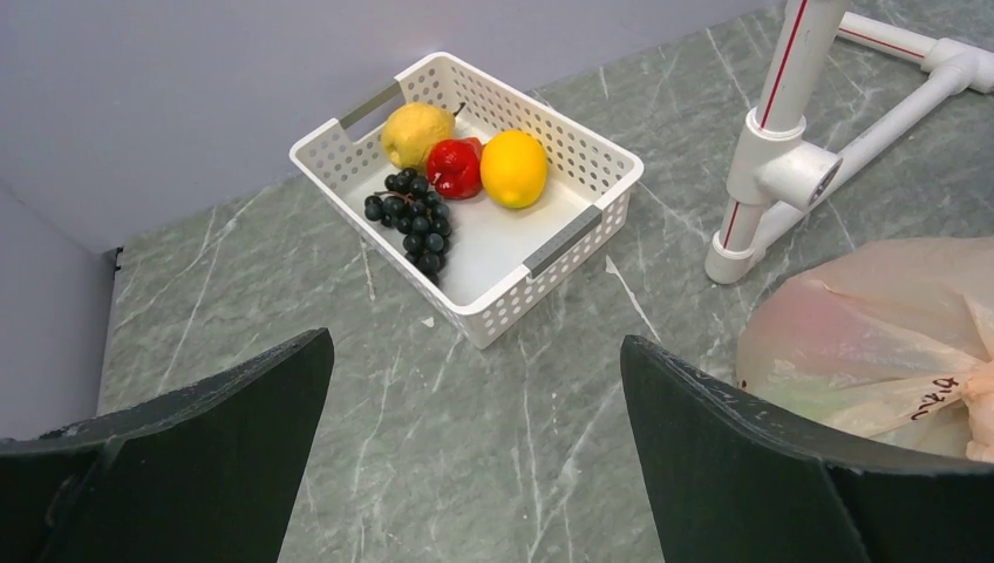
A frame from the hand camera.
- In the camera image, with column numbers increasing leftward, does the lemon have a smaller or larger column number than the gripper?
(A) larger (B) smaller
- A
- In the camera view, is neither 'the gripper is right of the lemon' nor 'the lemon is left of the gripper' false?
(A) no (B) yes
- B
